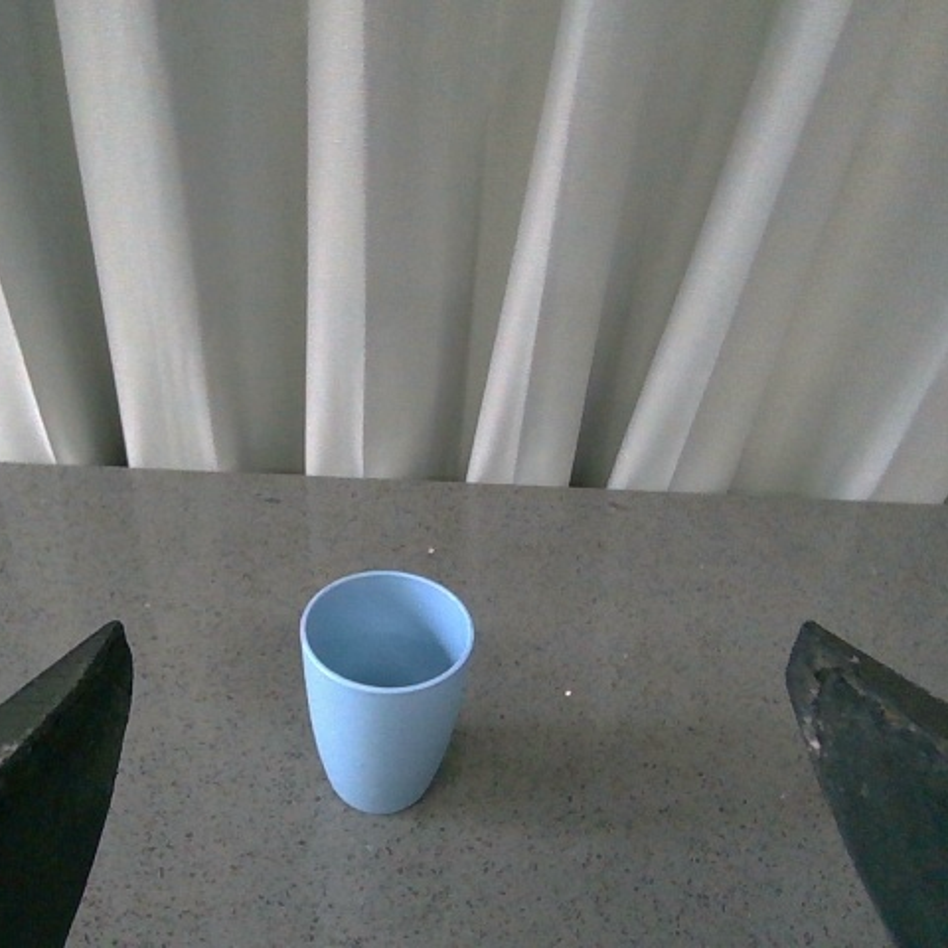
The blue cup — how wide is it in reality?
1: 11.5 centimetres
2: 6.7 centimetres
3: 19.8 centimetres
2: 6.7 centimetres
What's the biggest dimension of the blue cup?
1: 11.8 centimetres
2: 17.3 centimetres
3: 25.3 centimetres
1: 11.8 centimetres
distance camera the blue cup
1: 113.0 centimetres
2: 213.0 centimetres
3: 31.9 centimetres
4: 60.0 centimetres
3: 31.9 centimetres
